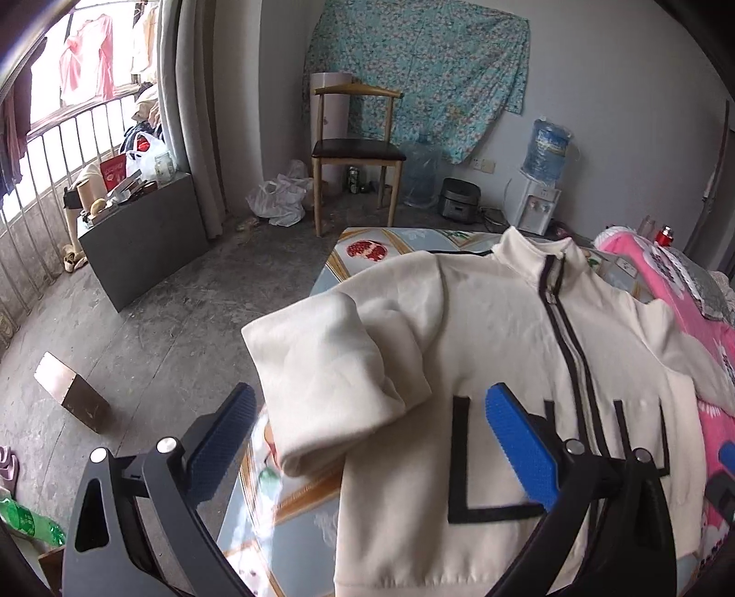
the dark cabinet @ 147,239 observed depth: 871 mm
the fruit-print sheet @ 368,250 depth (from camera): 431 mm
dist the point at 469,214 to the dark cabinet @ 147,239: 1621 mm
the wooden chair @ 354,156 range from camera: 1065 mm
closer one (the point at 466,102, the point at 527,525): the point at 527,525
